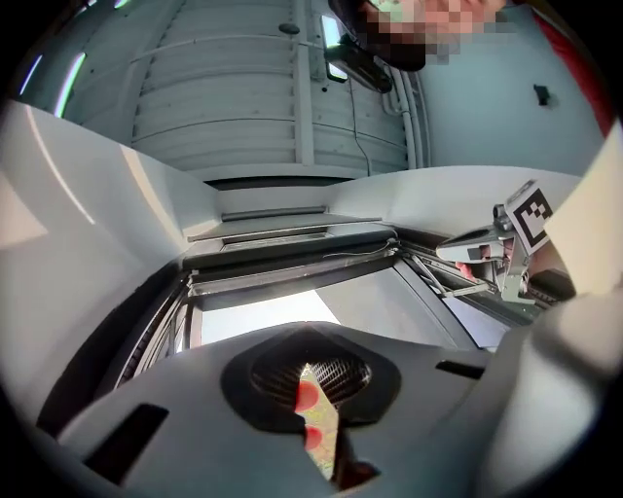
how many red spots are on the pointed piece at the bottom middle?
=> two red spots
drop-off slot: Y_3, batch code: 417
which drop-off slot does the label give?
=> slot Y_3
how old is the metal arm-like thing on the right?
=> i can't tell its age from a photo.
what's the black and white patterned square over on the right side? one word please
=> marker
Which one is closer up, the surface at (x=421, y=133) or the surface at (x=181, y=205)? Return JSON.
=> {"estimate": "surface at (x=181, y=205)"}
